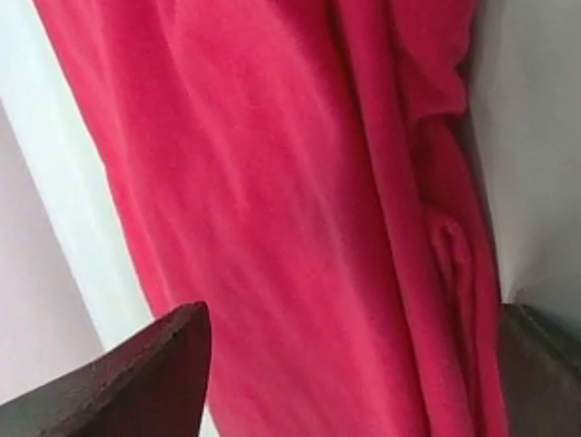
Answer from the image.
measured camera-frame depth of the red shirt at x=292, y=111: 12.6 centimeters.
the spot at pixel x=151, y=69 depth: 18.2 centimeters.
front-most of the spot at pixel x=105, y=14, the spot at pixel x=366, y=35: The spot at pixel x=366, y=35.
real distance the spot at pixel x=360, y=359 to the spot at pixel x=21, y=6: 39.0 centimeters.
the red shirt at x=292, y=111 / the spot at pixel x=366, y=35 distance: 2.1 centimeters.
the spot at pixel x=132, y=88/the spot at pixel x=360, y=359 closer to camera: The spot at pixel x=360, y=359.
